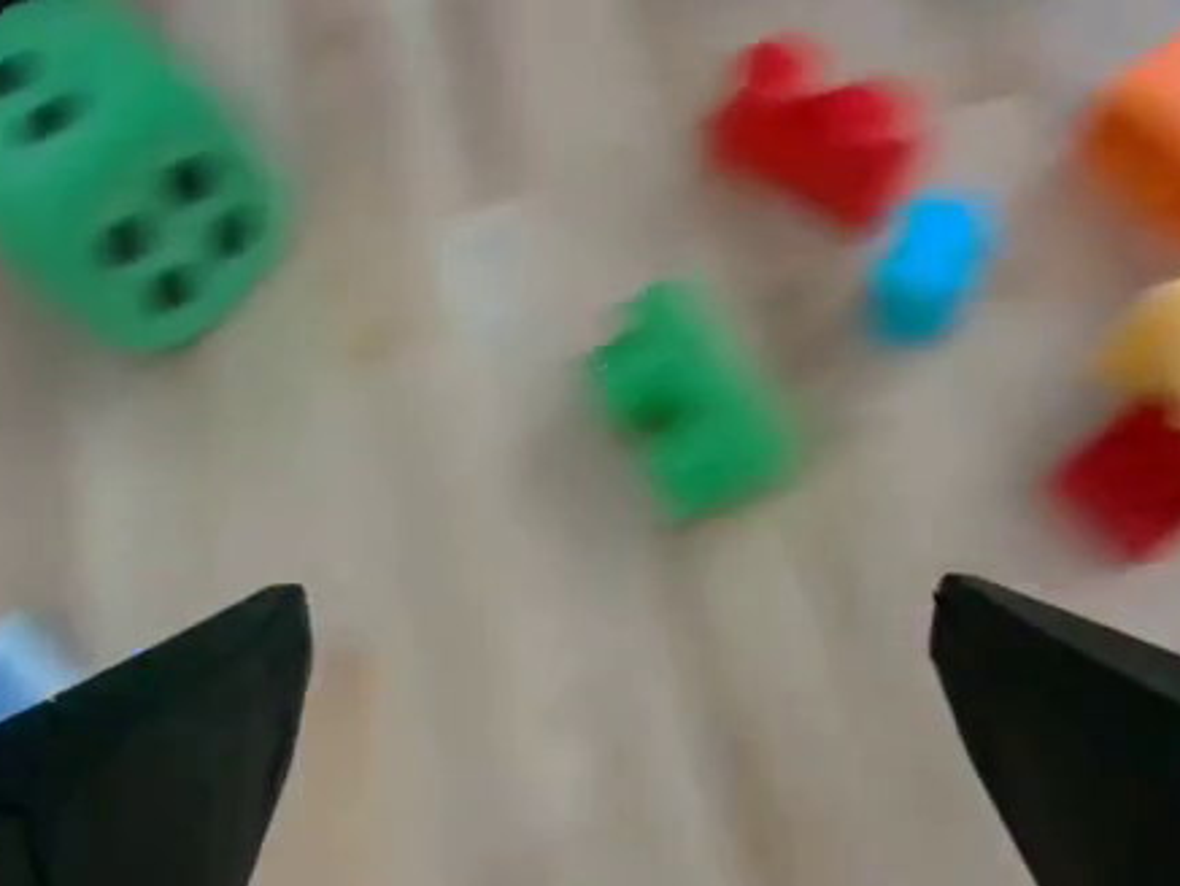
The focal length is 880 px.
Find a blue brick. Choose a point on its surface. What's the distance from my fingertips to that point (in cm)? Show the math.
Where the fingertips would meet: at (643, 627), depth ≈ 10.9 cm
Blue brick: at (927, 274), depth ≈ 24.2 cm
Forward = object depth − fingertip depth = 24.2 − 10.9 = 13.3 cm
Right of the fingertips ≈ 9.1 cm
Down from the fingertips ≈ -7.5 cm
Distance = √(forward² + right² + down²) = √(13.3² + 9.1² + (-7.5)²) = 17.8 cm
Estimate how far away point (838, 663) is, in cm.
24.4
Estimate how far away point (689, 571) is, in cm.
25.8
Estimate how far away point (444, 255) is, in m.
0.306
